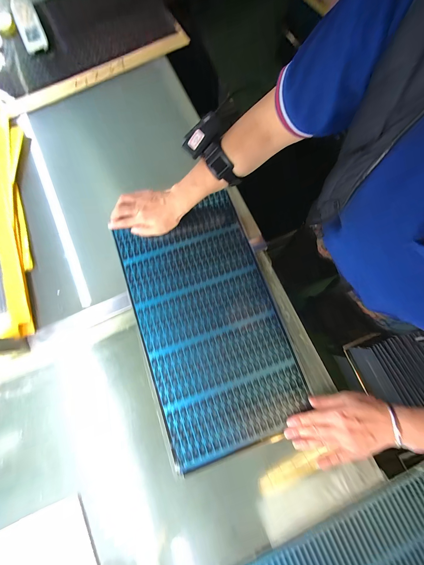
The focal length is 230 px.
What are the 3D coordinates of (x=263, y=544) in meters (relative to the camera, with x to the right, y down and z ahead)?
(0.082, 0.416, 0.359)

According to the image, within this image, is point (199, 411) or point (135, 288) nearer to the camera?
point (199, 411)

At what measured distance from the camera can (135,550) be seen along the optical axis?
36.3 cm

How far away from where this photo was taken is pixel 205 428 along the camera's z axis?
39.2 centimetres

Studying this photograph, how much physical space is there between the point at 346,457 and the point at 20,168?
0.858 metres

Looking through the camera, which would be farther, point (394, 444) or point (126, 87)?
point (126, 87)

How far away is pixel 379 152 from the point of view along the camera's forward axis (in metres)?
0.206

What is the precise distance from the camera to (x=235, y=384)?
404mm

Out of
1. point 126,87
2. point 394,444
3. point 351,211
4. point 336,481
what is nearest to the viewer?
point 351,211

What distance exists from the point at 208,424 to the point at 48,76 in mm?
982

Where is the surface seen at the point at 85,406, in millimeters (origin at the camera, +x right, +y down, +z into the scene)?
(-227, 222, 406)

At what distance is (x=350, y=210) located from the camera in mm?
250

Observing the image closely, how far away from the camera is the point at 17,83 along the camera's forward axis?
0.622m

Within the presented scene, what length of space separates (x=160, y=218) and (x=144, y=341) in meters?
0.238

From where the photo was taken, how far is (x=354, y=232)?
0.258 metres

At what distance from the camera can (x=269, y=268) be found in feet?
1.515

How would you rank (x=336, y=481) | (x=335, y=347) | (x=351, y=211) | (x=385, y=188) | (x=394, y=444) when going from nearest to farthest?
(x=385, y=188) → (x=351, y=211) → (x=394, y=444) → (x=336, y=481) → (x=335, y=347)

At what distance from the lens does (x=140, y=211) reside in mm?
442

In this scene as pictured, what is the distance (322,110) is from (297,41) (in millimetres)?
1952

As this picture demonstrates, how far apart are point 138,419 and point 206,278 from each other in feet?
0.922

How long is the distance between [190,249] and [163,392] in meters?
0.274

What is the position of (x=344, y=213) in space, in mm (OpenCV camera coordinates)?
(152, -79, 259)

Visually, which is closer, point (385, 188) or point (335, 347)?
point (385, 188)
